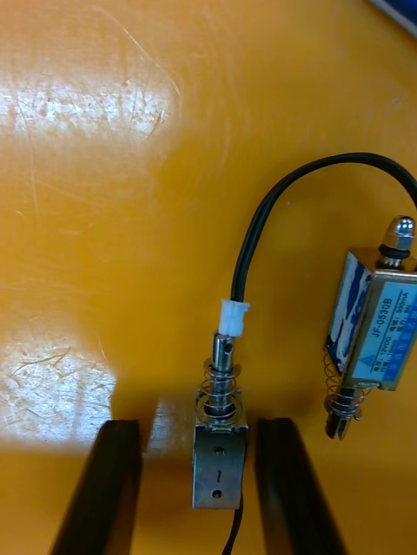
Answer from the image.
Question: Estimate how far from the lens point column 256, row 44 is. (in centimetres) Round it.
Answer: approx. 7 centimetres

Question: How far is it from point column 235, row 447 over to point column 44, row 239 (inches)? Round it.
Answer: approx. 3 inches

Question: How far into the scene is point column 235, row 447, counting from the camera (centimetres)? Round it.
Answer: approx. 9 centimetres

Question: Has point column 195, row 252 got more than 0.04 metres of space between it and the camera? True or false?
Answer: true

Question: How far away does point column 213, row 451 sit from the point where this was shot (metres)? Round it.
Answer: approx. 0.09 metres

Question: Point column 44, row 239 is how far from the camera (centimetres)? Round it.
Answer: approx. 8 centimetres

